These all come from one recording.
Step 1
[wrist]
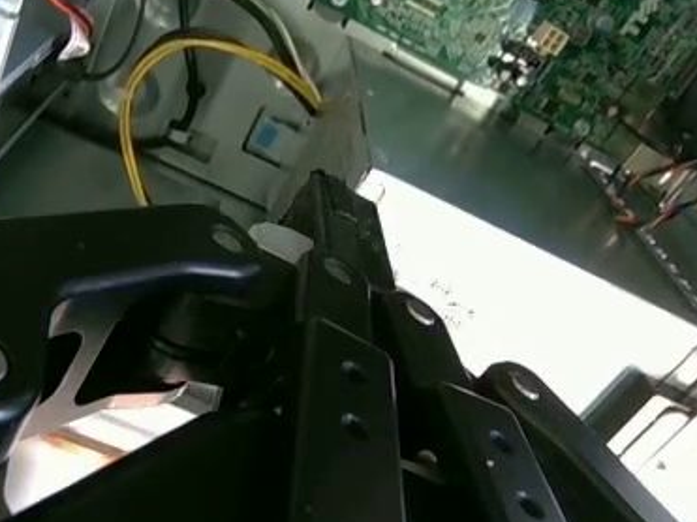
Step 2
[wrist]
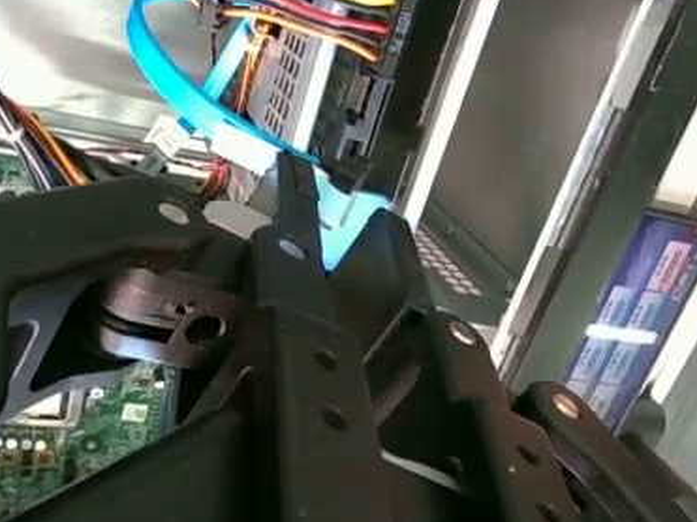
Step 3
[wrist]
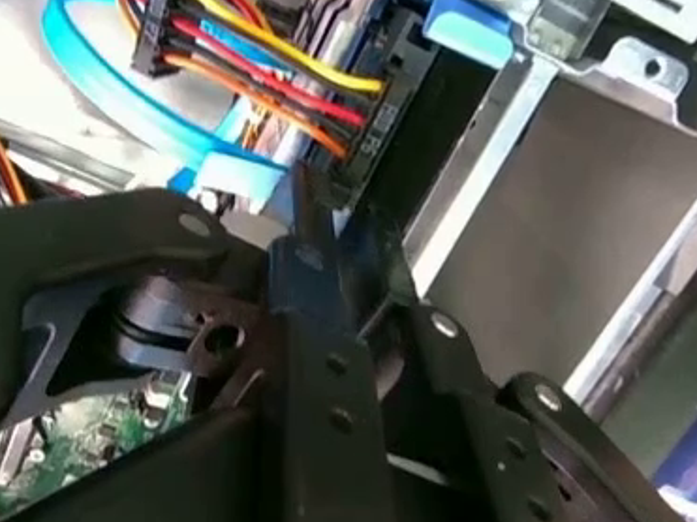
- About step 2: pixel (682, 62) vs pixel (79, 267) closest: pixel (79, 267)
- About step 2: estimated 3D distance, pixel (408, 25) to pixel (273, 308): 12 centimeters
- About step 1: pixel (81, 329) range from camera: 9 centimeters
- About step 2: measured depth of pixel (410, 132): 22 centimeters
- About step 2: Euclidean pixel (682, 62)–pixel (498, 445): 16 centimeters
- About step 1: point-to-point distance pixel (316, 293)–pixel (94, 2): 27 centimeters
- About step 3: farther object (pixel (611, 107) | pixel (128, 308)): pixel (611, 107)
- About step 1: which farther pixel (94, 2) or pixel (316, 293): pixel (94, 2)
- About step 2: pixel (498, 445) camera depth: 10 centimeters
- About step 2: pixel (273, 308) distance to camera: 10 centimeters
